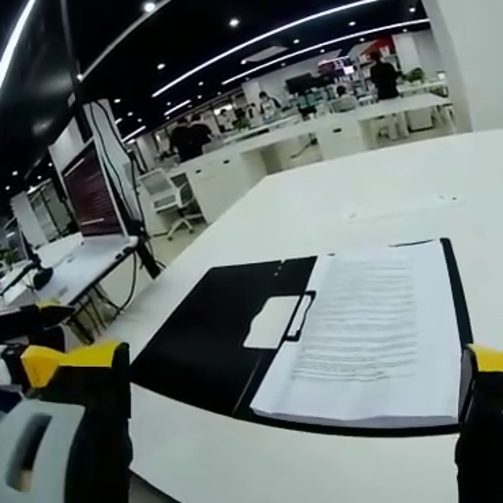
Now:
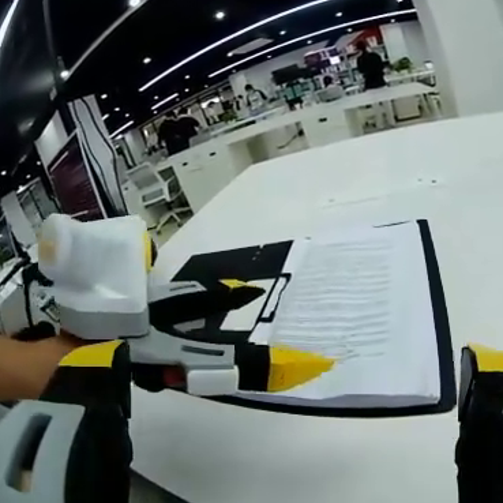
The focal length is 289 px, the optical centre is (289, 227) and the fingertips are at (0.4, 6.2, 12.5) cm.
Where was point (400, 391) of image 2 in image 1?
[430, 412]
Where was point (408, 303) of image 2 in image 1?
[435, 324]
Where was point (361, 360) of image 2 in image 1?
[391, 381]
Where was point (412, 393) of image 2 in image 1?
[441, 414]
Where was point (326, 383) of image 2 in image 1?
[356, 404]
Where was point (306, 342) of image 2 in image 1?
[334, 363]
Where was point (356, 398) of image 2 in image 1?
[387, 419]
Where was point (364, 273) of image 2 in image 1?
[390, 293]
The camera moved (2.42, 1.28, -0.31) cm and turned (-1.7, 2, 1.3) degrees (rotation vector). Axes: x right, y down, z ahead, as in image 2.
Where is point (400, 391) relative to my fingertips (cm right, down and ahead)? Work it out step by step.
Same point in image 1: (430, 412)
Lens distortion: too large to triangulate
Depth ~ 20.1 cm
Right of the camera ~ 9.3 cm
Down from the camera ~ 13.8 cm
From the fingertips = (right, down, depth) - fingertips = (9.3, 13.8, 20.1) - (0.4, 6.2, 12.5) = (8.9, 7.6, 7.6) cm
Between the fingers? no
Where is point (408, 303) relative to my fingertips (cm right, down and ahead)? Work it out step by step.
Same point in image 1: (435, 324)
Lens distortion: too large to triangulate
Depth ~ 29.2 cm
Right of the camera ~ 13.1 cm
Down from the camera ~ 8.4 cm
From the fingertips = (right, down, depth) - fingertips = (13.1, 8.4, 29.2) - (0.4, 6.2, 12.5) = (12.7, 2.2, 16.7) cm
Between the fingers? no
